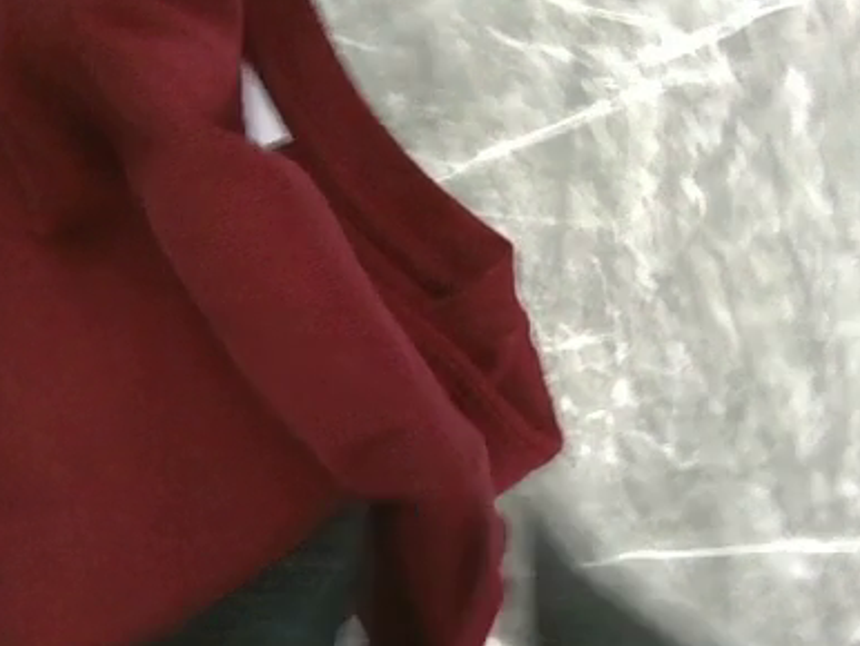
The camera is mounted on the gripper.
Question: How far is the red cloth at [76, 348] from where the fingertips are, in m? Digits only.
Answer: 0.129

